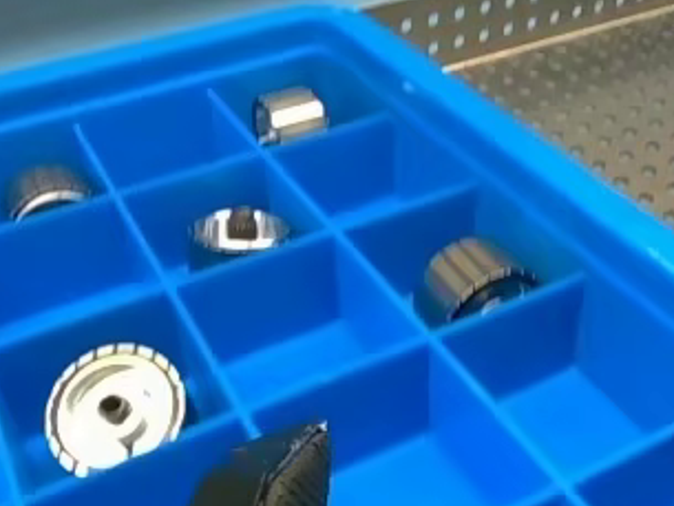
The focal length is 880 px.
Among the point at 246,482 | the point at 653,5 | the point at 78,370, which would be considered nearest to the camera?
the point at 246,482

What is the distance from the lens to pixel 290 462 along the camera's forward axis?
0.09 metres

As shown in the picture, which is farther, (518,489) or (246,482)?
(518,489)

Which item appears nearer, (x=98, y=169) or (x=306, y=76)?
(x=98, y=169)

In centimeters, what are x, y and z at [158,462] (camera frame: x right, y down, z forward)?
(-4.1, 4.8, 19.9)

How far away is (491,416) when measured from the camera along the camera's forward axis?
0.20 m

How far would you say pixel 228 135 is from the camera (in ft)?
1.08

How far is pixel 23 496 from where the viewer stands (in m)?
0.19

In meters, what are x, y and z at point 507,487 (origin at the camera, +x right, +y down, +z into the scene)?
(0.041, 0.056, 0.201)

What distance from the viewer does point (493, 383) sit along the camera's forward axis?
0.779 ft

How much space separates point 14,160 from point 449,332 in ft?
0.58

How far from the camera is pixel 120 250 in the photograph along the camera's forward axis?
28.9 cm

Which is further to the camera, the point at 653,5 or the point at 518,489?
the point at 653,5

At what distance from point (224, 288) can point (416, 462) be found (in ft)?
0.24

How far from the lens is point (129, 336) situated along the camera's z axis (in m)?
0.24

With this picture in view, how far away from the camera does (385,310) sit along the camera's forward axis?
0.791 feet

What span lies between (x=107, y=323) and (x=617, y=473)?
13.8 centimetres

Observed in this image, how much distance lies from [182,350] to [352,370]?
0.06m

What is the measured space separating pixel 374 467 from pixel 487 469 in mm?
33

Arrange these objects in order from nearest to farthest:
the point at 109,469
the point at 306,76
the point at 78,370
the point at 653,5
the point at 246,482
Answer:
the point at 246,482 → the point at 109,469 → the point at 78,370 → the point at 306,76 → the point at 653,5

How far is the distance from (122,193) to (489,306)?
0.12 m

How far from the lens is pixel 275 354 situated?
26.3 centimetres

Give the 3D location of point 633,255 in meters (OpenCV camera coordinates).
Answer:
(0.078, 0.001, 0.223)
